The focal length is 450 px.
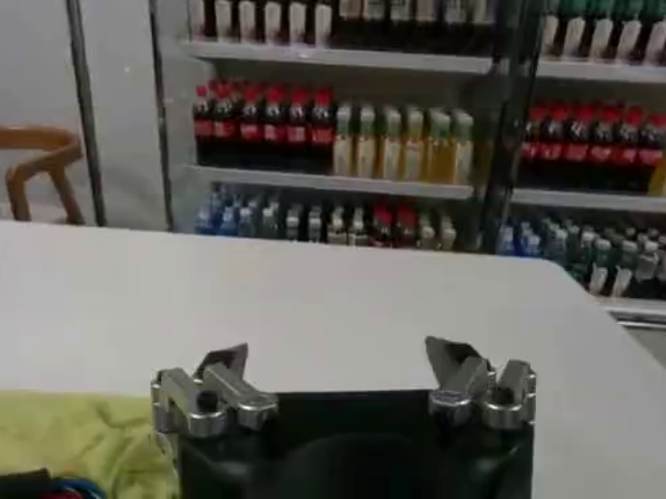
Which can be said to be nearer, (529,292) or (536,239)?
(529,292)

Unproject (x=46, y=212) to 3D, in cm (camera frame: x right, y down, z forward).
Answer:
(-109.3, -14.2, 169.5)

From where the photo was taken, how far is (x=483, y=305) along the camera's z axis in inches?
21.19

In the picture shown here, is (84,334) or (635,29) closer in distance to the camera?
(84,334)

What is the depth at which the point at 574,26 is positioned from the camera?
4.035 feet

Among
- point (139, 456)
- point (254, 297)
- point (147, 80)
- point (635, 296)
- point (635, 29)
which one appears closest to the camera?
point (139, 456)

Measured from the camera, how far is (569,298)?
0.57m

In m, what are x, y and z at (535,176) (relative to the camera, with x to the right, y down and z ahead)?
(0.612, -0.219, 1.365)

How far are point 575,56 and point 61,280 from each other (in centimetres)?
137.6

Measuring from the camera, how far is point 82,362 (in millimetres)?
398

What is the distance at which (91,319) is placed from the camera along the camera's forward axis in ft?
1.53

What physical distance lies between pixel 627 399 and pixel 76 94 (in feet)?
7.23

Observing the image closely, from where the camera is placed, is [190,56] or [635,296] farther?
[635,296]

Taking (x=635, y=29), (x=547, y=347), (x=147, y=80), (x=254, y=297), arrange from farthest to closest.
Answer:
(x=147, y=80) > (x=635, y=29) > (x=254, y=297) > (x=547, y=347)

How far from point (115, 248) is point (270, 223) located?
2.671 ft

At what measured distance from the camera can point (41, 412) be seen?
33.9 cm

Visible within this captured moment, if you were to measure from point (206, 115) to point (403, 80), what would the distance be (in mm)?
704

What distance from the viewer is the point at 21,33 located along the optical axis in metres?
1.87

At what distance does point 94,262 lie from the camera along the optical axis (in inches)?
23.28

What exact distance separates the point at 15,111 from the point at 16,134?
0.36 metres

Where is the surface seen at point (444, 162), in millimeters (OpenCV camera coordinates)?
(335, -263, 1361)

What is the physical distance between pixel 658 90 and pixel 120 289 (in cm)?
177.3

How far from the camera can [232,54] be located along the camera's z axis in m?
1.30
